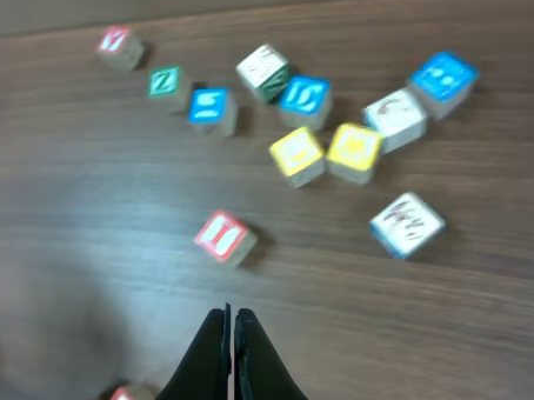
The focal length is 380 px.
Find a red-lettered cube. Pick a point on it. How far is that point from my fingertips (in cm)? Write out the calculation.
Where the fingertips would meet: pixel (230, 327), depth ≈ 9.5 cm
Red-lettered cube: pixel (225, 235), depth ≈ 27.8 cm
Ahead = object depth − fingertip depth = 27.8 − 9.5 = 18.3 cm
Right of the fingertips ≈ -0.4 cm
Down from the fingertips ≈ 0.0 cm
Distance = √(ahead² + right² + down²) = √(18.3² + (-0.4)² + 0.0²) = 18.3 cm
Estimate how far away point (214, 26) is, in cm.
38.5
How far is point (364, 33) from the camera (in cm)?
32.7
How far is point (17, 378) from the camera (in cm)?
33.2
